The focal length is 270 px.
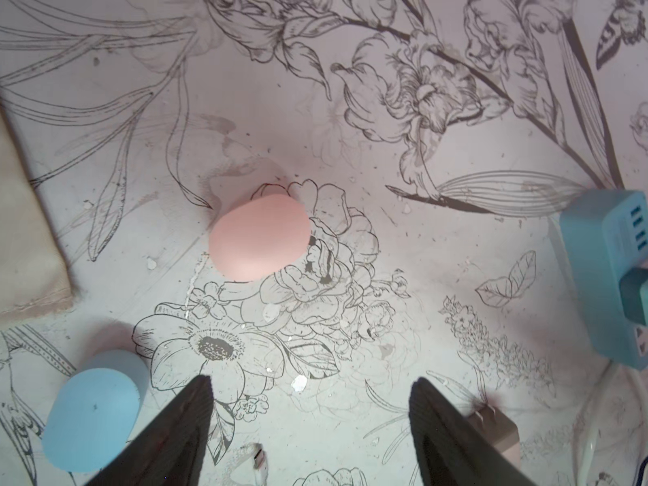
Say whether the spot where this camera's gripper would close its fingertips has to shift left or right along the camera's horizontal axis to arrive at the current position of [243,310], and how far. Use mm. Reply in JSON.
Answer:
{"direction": "left", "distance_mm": 50}

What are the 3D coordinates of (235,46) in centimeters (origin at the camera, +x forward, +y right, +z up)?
(15.5, -5.2, 10.7)

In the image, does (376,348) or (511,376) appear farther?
(511,376)

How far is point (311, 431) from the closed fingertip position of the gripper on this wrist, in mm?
144

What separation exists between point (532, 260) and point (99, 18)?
34.3 cm

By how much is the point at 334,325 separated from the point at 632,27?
1.122 ft

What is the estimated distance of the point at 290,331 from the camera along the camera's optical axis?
19.3 centimetres

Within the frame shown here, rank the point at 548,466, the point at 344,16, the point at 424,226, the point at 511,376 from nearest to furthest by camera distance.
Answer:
the point at 344,16 → the point at 424,226 → the point at 511,376 → the point at 548,466

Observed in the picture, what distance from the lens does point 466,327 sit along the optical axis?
0.784 feet

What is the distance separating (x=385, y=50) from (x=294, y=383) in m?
0.23

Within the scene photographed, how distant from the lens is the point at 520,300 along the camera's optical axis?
0.25 m

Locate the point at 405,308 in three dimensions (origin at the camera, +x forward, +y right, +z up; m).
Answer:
(0.218, 0.063, -0.048)

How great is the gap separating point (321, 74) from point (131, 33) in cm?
10.6

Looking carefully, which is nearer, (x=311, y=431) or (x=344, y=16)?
(x=344, y=16)

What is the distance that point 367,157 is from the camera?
0.19m

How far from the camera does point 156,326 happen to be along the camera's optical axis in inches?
6.56

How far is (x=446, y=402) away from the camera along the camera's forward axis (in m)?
0.08

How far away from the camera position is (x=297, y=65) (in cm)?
16.6

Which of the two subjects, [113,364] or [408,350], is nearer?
[113,364]

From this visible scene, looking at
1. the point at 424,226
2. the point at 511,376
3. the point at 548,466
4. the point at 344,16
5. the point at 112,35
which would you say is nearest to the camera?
the point at 112,35

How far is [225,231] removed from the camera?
0.482 feet

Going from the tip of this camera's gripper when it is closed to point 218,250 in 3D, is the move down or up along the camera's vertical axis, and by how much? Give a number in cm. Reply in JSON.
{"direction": "up", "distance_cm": 4.5}

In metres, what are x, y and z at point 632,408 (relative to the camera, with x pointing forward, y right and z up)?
(0.329, 0.350, -0.176)

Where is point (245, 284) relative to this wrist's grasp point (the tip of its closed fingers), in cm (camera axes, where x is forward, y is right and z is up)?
(8.3, -4.8, 2.3)

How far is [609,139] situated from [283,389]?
342mm

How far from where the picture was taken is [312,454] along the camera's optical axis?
0.21 metres

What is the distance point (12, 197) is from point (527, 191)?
341 mm
